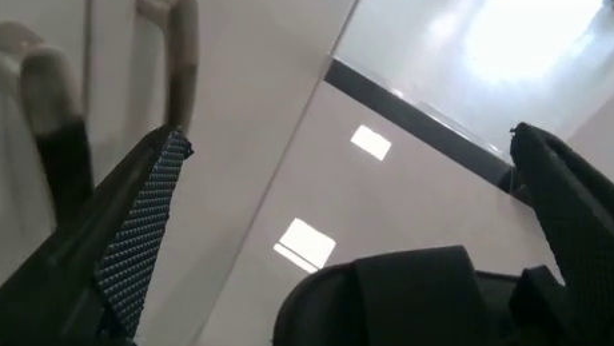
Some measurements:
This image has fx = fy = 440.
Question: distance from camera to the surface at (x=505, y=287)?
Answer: about 31 centimeters

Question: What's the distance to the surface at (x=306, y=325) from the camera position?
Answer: about 26 centimeters

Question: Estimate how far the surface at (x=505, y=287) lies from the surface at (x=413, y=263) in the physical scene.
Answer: about 10 centimeters

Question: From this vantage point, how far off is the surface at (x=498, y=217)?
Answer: about 132 centimeters

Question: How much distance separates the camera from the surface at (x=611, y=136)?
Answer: about 113 centimeters

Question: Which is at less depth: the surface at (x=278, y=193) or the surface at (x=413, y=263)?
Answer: the surface at (x=413, y=263)

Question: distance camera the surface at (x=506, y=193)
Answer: about 142 centimeters

